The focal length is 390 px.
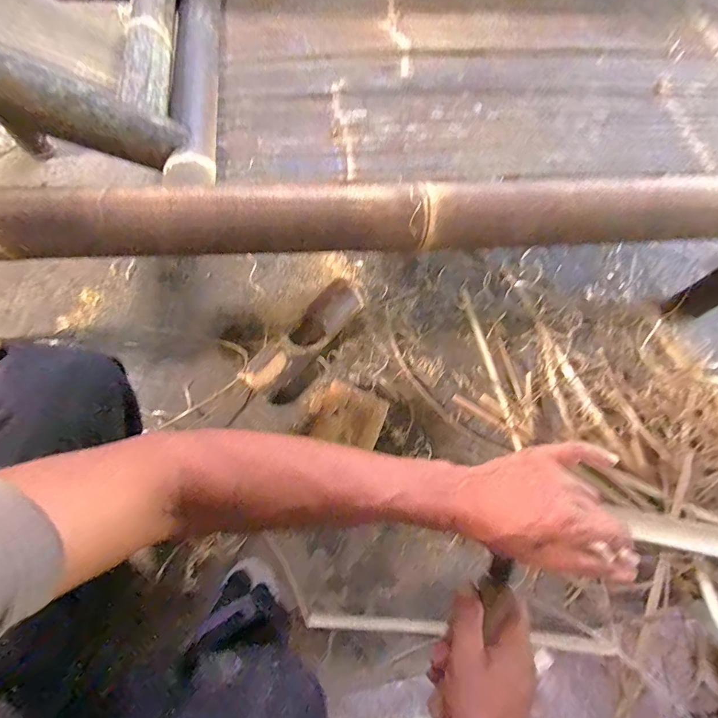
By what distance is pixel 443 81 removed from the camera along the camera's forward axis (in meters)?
0.55

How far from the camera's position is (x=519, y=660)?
314 millimetres

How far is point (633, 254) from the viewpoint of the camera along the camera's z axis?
899 mm

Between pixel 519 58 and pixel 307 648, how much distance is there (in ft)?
3.06

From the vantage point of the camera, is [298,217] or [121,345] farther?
[121,345]

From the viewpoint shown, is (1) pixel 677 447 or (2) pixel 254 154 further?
(1) pixel 677 447

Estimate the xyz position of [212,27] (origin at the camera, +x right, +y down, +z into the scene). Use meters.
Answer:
(-0.210, -0.476, 0.564)

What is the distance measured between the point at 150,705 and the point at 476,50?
100.7 cm

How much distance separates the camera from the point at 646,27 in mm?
634

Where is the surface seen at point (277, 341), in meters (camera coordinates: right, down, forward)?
(-0.152, -0.032, 0.726)

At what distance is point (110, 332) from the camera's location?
2.492 feet

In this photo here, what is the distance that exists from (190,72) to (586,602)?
98.2cm

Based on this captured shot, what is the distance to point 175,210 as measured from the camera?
42.8 cm

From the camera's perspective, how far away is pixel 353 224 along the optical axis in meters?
0.46

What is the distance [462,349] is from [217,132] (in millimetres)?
562

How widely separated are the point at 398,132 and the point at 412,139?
0.02 meters

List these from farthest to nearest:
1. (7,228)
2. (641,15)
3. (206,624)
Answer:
(641,15) → (206,624) → (7,228)

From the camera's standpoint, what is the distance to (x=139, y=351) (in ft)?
2.49

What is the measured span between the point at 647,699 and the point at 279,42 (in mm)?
1098

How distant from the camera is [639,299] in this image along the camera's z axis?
0.84 m

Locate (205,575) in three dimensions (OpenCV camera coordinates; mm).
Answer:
(-238, 334, 598)

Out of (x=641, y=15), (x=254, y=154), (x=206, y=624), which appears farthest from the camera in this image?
(x=641, y=15)

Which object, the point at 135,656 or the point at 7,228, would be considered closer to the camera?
the point at 7,228
